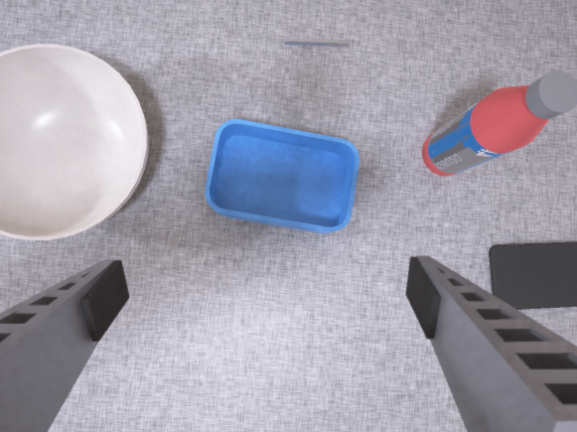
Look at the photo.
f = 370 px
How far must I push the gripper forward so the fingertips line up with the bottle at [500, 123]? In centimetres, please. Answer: Approximately 19.4 cm.
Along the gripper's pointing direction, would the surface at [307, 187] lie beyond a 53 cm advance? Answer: No.
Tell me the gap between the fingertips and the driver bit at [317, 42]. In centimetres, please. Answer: Approximately 35.9 cm.
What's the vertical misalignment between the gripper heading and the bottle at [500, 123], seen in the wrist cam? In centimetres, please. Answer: 1.9 cm up.
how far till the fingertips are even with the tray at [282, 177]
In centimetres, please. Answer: Approximately 27.7 cm.
